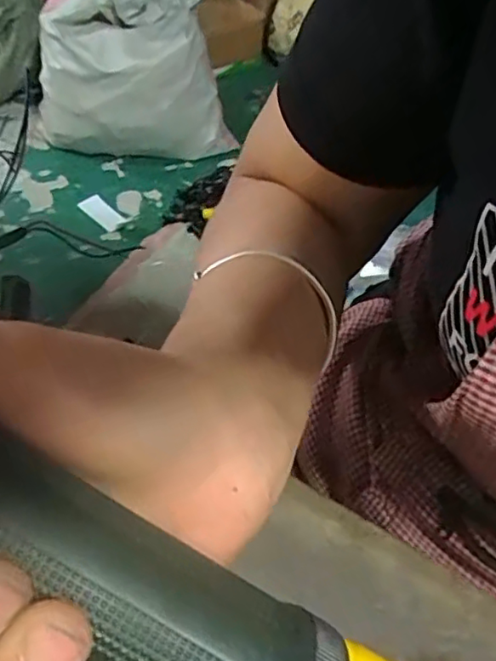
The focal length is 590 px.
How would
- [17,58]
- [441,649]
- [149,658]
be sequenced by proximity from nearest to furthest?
[149,658] < [441,649] < [17,58]

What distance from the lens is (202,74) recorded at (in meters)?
1.806

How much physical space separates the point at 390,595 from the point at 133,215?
5.205 feet

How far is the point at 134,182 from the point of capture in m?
1.874

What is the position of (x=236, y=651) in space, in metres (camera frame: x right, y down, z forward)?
(-0.002, 0.068, 0.122)

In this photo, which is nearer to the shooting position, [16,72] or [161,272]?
[161,272]

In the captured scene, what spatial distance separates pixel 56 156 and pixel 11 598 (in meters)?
1.954

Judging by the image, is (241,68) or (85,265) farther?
(241,68)

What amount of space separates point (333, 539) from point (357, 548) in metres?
0.010

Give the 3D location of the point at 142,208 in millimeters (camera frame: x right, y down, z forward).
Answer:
(-311, -354, 1737)

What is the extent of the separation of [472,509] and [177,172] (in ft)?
5.606

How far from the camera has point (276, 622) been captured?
0.430ft

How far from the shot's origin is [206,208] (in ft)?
5.378

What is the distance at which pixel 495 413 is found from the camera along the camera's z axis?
0.232 metres

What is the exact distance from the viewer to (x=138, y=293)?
1.519 m

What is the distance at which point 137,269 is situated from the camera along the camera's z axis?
5.039 ft

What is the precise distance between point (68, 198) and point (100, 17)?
0.495m

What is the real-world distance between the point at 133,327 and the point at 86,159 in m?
0.707

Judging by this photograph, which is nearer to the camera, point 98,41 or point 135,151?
point 98,41

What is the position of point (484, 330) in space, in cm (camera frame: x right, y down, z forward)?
(9.1, 0.0, 23.6)

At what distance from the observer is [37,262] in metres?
1.571

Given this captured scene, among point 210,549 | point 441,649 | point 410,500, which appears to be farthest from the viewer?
point 410,500

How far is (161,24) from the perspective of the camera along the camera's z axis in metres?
1.687
